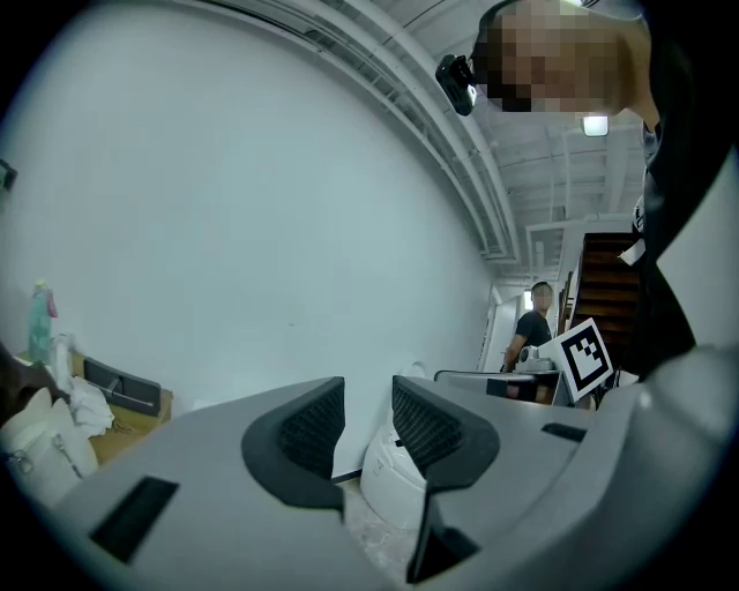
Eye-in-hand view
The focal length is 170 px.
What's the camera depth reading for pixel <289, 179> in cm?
65.3 centimetres
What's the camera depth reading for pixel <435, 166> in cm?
141.5 centimetres
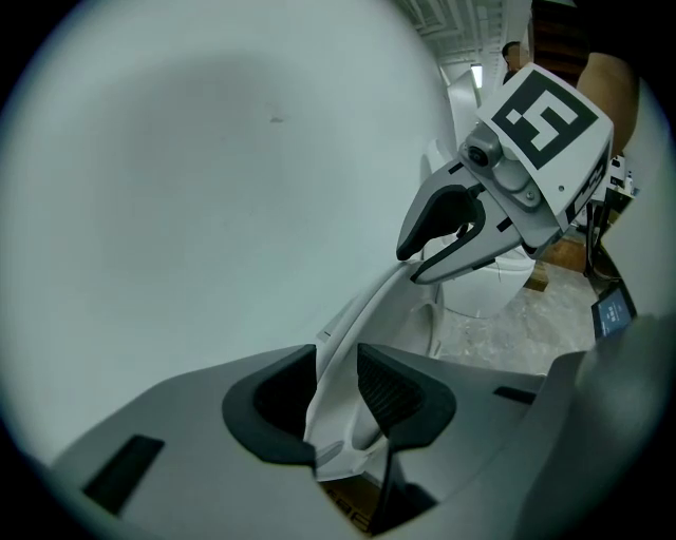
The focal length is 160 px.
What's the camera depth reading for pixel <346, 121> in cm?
33.2 centimetres
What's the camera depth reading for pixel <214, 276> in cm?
22.2 centimetres
